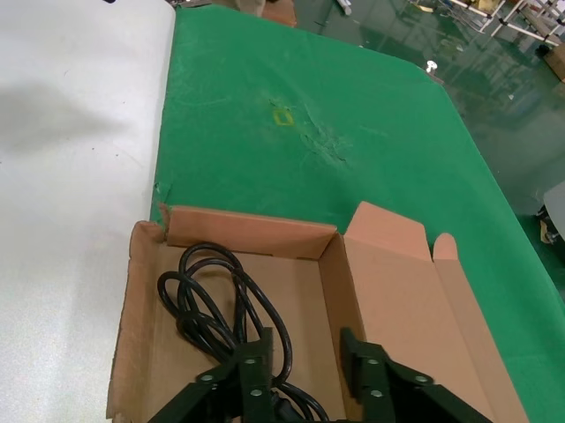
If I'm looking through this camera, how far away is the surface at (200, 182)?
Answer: The camera is 41.1 cm from the surface at (200, 182).
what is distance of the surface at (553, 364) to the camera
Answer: The camera is 44.3 cm from the surface at (553, 364).
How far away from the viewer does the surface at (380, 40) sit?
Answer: About 294.3 cm from the camera.
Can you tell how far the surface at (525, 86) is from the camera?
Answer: I'd say 338.1 cm.
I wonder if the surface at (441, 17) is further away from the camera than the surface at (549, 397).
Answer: Yes
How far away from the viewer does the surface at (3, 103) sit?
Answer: Close to 38.7 cm.
